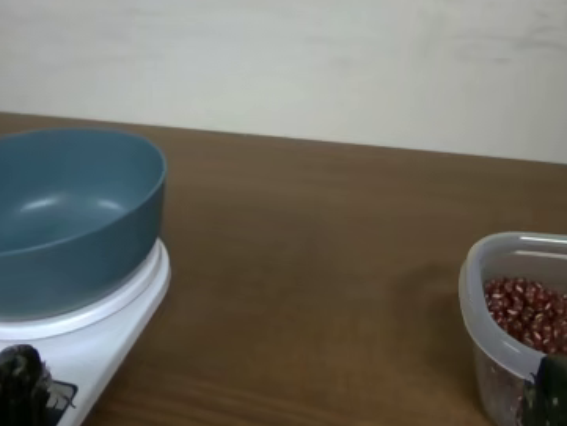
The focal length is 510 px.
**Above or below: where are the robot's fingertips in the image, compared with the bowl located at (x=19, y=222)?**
below

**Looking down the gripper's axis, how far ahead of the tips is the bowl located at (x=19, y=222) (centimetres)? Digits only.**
26.7

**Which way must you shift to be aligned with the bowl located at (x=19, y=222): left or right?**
left

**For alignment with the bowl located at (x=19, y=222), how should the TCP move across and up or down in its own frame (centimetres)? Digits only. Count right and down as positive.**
[-20.9, 11.2]

